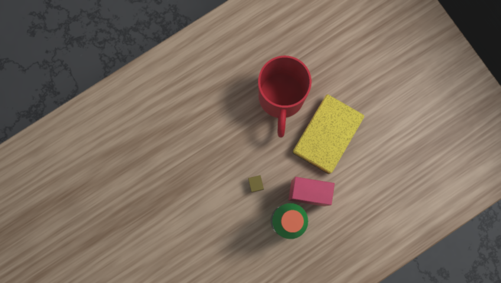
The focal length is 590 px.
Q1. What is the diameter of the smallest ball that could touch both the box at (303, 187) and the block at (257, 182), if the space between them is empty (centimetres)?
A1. 4

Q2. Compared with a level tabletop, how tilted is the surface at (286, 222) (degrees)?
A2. 0

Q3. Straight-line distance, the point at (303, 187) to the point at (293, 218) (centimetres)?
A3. 8

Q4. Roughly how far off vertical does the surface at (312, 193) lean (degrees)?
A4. 90

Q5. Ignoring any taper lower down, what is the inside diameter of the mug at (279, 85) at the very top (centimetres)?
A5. 7

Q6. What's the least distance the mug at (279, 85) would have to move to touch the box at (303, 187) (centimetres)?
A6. 7

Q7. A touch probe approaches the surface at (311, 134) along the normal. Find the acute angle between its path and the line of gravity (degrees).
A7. 0

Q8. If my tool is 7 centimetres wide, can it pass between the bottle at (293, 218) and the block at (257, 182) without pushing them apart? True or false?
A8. False

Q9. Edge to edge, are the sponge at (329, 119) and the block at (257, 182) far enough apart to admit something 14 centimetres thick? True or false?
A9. False

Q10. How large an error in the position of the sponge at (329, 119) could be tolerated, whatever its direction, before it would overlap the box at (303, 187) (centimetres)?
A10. 2

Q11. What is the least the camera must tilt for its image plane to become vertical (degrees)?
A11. 83

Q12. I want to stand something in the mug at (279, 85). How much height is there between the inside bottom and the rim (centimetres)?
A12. 10

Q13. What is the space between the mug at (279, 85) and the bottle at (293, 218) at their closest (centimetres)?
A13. 10

